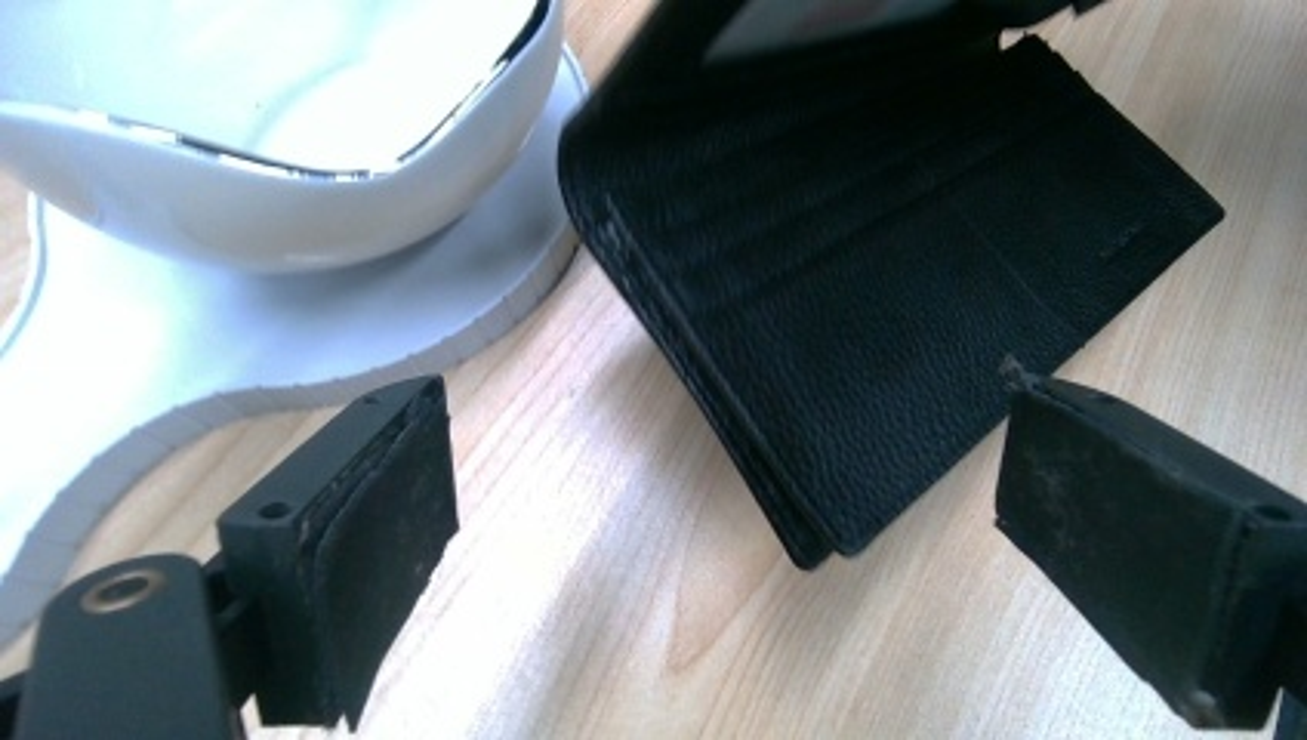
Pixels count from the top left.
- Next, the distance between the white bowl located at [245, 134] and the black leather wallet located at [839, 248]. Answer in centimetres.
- 18 centimetres
